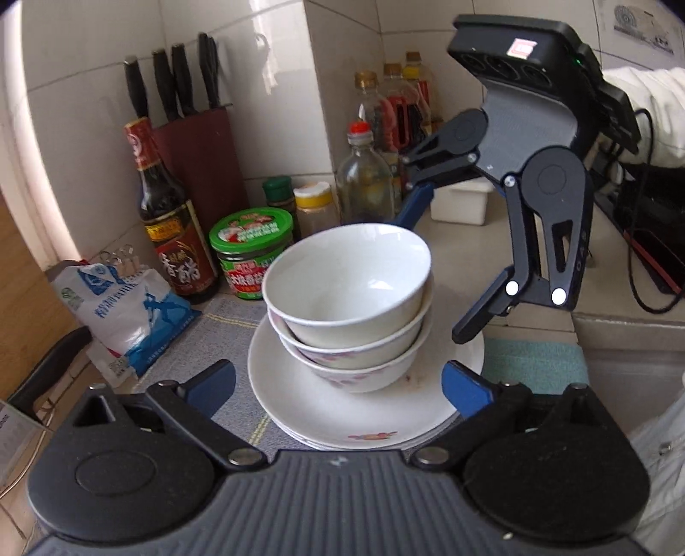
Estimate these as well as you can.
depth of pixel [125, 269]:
32.1 cm.
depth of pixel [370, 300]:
24.6 cm.
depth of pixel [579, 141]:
12.4 cm.
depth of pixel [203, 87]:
37.4 cm.
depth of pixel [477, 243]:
41.7 cm.
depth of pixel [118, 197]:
35.5 cm.
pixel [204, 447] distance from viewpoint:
6.3 cm.
